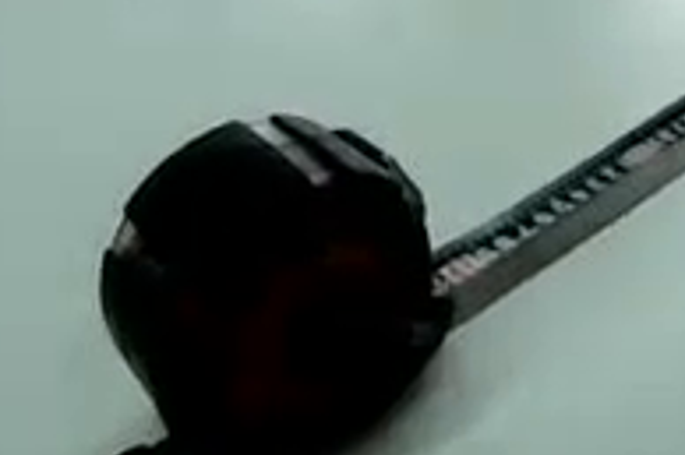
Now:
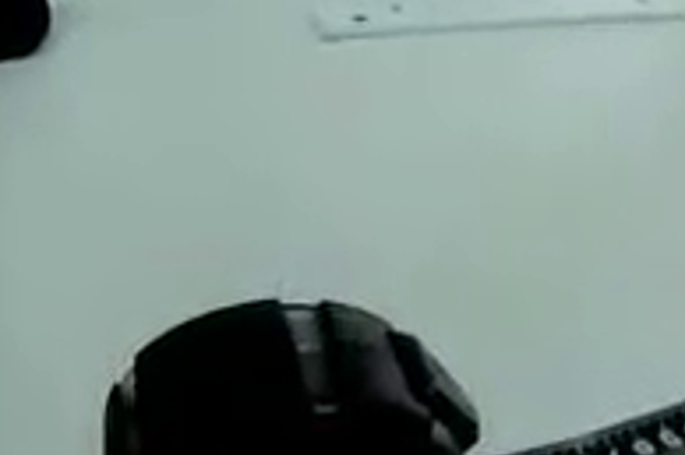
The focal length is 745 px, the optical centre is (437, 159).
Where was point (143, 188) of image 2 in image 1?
[6, 151]
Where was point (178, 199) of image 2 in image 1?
[44, 149]
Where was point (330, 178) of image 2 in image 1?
[176, 94]
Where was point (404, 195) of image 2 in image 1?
[249, 90]
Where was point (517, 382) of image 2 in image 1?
hidden
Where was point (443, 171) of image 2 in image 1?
[275, 64]
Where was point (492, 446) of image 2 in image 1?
hidden
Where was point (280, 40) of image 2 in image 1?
out of view
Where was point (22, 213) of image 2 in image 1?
out of view
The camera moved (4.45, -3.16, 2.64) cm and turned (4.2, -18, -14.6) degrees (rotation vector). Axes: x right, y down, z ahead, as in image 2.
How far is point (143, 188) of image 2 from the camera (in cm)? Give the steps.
Match in image 1: (6, 151)
Lens distortion: too large to triangulate
Estimated depth ≈ 33.2 cm
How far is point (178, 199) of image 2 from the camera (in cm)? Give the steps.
Match in image 1: (44, 149)
Lens distortion: too large to triangulate
Estimated depth ≈ 32.6 cm
